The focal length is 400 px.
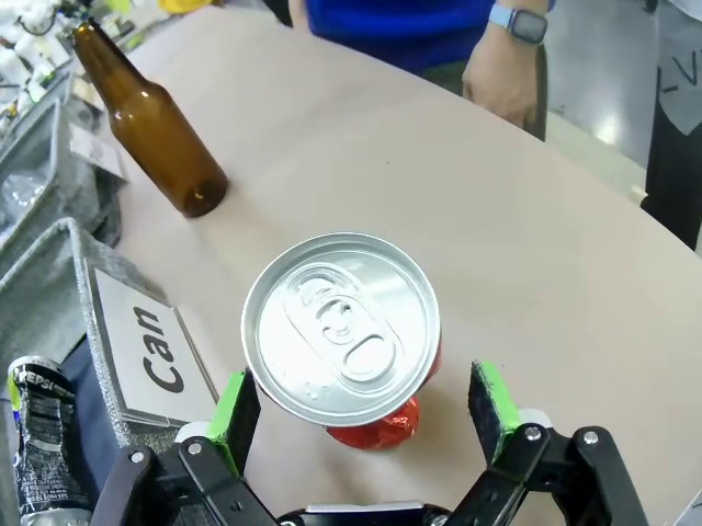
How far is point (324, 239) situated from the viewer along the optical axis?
115 mm

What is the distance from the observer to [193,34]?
0.685 meters

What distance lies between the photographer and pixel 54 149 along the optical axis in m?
0.307

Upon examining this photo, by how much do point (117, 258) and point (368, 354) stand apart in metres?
0.237

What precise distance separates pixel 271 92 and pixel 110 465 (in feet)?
1.315

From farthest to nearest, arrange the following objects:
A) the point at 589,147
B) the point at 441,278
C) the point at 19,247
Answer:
the point at 589,147
the point at 19,247
the point at 441,278

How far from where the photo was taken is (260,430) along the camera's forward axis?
0.703 feet

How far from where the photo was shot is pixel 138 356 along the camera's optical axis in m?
0.191

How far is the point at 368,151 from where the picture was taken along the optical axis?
314 millimetres

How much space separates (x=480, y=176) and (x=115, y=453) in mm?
319

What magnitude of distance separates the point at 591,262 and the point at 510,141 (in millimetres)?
118

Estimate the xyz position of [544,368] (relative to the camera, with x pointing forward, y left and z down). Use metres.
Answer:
(0.188, -0.101, 0.051)

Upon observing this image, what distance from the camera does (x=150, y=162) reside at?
0.906ft

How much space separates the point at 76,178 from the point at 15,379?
0.672 feet

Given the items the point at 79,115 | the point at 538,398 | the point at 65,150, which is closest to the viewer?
the point at 538,398

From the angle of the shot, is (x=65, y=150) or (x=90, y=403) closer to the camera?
(x=90, y=403)

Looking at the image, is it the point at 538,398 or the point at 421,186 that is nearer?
the point at 538,398

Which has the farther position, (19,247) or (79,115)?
(79,115)

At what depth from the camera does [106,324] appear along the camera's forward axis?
0.187 m

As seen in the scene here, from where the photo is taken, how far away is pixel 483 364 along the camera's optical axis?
131mm

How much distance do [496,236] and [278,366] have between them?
18.4 cm

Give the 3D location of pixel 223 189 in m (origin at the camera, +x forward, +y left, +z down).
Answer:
(0.335, 0.114, -0.073)

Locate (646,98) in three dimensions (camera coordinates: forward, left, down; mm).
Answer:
(1244, -1252, -736)
